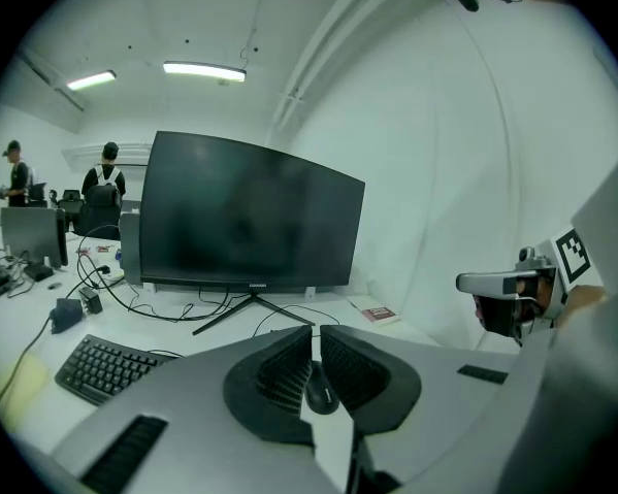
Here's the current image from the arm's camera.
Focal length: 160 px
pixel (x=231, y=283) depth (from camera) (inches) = 14.6
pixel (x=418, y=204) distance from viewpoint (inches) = 21.5
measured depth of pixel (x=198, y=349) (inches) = 10.3
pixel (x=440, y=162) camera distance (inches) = 18.0
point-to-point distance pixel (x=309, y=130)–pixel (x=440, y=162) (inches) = 86.0
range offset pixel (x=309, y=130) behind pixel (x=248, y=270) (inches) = 65.0
